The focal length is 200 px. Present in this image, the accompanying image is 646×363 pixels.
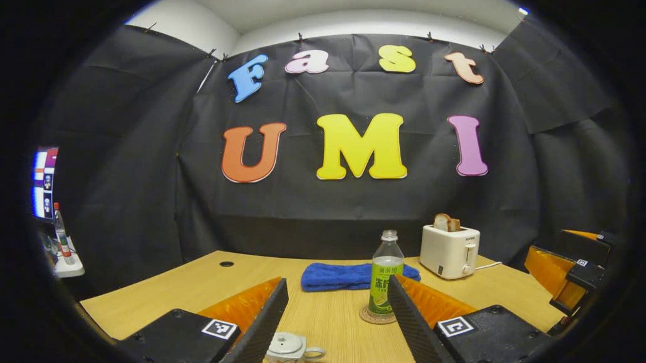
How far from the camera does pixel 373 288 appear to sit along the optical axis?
11.32 inches

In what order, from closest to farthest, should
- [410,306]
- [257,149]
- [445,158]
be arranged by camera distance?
[410,306] < [445,158] < [257,149]

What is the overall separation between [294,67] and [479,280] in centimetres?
118.0

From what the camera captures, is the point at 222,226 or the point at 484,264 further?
the point at 222,226

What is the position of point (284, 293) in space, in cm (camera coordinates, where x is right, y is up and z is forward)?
(-3.0, -9.3, 12.4)

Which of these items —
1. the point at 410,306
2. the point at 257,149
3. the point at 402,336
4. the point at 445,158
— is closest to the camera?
the point at 410,306

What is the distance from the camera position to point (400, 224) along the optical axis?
648mm

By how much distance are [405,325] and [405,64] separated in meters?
1.021

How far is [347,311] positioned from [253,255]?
0.500 m

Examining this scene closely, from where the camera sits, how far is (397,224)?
25.57 inches

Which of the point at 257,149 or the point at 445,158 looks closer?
the point at 445,158

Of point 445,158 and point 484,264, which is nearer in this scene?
point 484,264

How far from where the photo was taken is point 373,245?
0.659 meters

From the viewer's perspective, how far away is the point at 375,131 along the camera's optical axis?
70.8 cm

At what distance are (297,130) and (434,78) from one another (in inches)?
26.24

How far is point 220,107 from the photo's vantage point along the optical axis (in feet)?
2.788

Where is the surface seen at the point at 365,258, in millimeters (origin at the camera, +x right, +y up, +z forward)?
(152, -313, 660)

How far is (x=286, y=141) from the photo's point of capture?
2.530 ft

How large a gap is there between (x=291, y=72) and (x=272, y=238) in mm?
844

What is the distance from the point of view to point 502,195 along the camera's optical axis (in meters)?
0.565

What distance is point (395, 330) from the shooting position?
23.4 cm

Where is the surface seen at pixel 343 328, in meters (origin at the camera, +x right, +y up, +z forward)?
(0.032, -0.293, 0.263)

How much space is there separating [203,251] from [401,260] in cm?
88.3
